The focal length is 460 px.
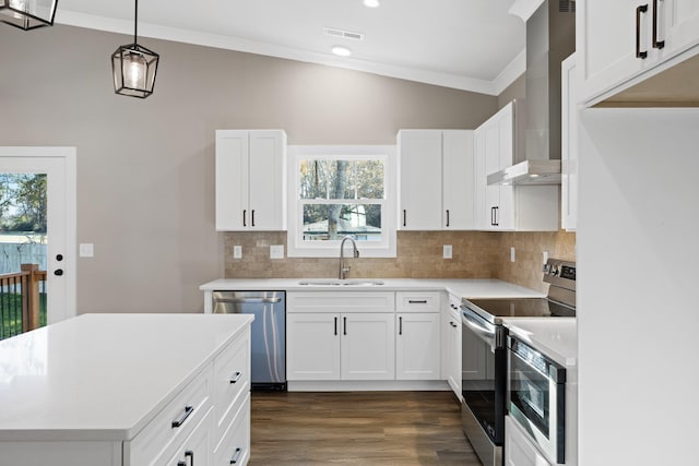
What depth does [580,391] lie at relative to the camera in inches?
53.6

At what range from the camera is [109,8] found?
402cm

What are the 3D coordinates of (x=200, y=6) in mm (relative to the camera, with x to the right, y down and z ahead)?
(-1199, -1827, 3691)

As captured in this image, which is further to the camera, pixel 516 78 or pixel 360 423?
pixel 516 78

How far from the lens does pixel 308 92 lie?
171 inches

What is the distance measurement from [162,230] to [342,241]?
5.60 feet

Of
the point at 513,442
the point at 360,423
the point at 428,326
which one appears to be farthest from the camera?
the point at 428,326

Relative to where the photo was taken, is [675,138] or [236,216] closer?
[675,138]

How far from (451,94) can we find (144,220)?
3.14 meters

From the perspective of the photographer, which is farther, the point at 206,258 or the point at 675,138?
the point at 206,258

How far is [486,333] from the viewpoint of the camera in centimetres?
246

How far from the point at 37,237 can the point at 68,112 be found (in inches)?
47.3

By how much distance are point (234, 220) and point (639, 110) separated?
3.23m

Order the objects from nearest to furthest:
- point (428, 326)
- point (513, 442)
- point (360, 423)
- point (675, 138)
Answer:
point (675, 138) → point (513, 442) → point (360, 423) → point (428, 326)

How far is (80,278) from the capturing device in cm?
432

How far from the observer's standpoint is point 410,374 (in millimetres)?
3803

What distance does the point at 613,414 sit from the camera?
1345 mm

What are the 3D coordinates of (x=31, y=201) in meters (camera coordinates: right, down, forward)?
(-2.99, -0.30, 4.31)

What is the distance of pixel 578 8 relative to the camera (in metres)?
1.40

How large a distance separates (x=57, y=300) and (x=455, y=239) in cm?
380

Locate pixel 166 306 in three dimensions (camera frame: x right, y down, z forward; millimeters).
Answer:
(-1725, 690, 4328)

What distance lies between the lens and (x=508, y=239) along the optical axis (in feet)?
13.4

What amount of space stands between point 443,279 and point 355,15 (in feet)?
7.82
